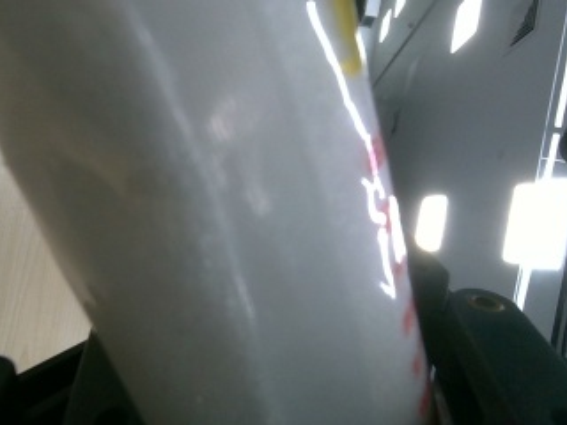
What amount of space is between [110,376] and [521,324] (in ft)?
0.235

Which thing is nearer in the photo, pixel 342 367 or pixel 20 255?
pixel 342 367

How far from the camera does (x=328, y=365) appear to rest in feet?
0.201

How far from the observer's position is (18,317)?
24.6 centimetres

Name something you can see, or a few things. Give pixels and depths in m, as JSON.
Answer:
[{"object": "bag", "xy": [227, 222], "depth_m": 0.054}]

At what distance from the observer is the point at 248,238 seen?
5.5 centimetres

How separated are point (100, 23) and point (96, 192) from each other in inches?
0.86

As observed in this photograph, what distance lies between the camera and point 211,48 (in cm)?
5.0

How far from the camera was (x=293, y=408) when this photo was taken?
59 mm

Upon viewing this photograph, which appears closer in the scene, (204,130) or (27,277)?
(204,130)

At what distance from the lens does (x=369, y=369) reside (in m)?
0.063

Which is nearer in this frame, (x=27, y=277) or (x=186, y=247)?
(x=186, y=247)

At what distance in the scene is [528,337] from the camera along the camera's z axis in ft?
0.227

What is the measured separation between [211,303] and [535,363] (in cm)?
5.1

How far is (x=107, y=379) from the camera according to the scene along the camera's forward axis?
6.0 centimetres

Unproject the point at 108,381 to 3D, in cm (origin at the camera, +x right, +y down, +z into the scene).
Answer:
(-2.8, 2.8, 6.0)

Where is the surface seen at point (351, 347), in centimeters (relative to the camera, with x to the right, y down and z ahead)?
(1.1, 2.2, 6.2)
